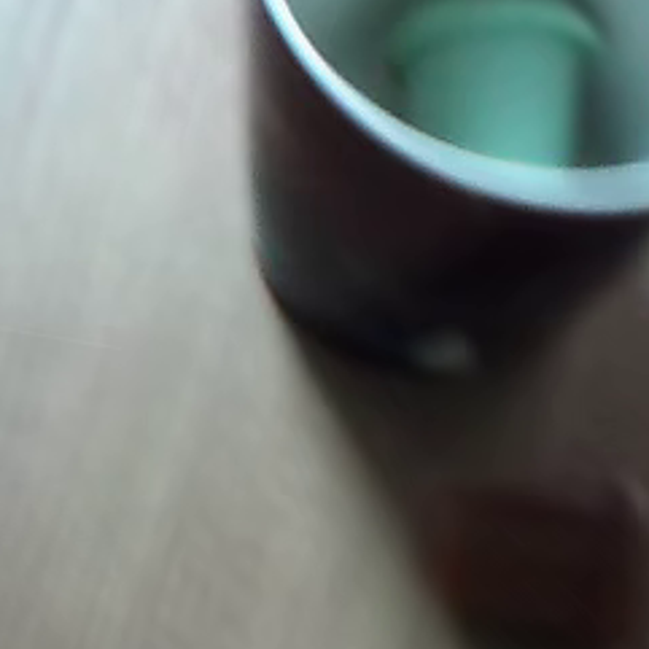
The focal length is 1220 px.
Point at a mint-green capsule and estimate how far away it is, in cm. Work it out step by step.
Position in the image: (494, 68)
Edges: (385, 44), (583, 86)
Size in pixels = sqrt((583 - 385)^2 + (86 - 44)^2) = 202 px
Real size: about 3.4 cm
Distance from the camera = focal length * real size / size in pixels = 1220 * 3.4 / 202 = 20.5 cm
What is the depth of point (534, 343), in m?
0.218
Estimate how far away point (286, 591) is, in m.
0.209
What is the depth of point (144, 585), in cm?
20.7
